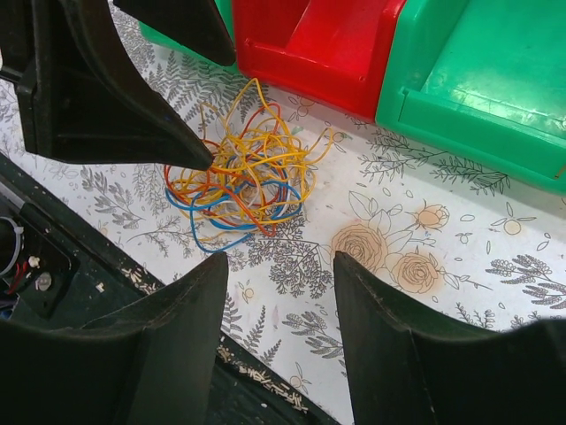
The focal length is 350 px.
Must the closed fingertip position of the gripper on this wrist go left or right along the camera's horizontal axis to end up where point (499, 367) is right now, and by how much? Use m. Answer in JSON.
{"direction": "right", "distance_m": 0.027}

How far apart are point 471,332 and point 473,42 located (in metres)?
0.238

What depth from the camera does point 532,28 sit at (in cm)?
22.5

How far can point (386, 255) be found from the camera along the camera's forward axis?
23.9 cm

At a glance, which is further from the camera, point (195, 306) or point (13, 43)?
point (13, 43)

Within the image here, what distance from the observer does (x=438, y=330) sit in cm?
6.9

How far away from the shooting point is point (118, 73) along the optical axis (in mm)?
124

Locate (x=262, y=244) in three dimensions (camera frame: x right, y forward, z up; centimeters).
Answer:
(-1.7, 27.6, -2.3)

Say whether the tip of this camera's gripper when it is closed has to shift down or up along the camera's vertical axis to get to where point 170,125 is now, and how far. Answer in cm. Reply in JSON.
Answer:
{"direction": "up", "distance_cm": 6.1}

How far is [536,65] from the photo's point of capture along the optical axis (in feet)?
0.726

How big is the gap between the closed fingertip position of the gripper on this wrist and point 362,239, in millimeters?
114

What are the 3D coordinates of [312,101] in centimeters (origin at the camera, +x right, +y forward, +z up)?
(2.4, 28.0, 9.3)

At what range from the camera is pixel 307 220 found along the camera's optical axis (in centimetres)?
26.5

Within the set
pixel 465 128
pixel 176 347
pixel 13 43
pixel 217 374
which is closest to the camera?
pixel 176 347

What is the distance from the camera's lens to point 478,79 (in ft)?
0.763

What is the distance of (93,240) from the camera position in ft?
1.167

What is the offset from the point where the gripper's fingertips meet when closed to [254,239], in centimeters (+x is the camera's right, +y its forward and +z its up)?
(-2.2, 13.1, 0.1)

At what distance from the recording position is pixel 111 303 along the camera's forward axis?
0.332 meters

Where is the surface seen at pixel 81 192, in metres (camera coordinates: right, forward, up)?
(-0.214, 0.366, 0.025)

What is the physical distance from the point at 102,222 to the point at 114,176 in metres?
0.048

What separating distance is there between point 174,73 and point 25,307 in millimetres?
295

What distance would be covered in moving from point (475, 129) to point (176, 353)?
191 millimetres

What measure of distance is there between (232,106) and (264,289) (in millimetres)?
163

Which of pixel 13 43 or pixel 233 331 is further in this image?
pixel 233 331

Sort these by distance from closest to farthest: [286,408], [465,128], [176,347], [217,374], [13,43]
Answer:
1. [176,347]
2. [13,43]
3. [465,128]
4. [286,408]
5. [217,374]

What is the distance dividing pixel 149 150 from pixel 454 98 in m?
0.200

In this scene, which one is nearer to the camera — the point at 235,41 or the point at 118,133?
the point at 118,133
